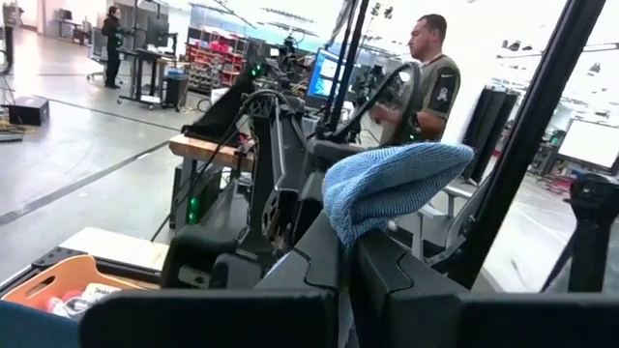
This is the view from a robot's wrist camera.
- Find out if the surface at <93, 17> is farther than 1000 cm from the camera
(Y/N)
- N.
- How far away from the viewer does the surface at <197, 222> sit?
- Roughly 210 cm.
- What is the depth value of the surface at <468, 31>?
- Roughly 367 cm.
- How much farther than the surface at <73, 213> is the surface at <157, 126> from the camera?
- Roughly 228 cm.
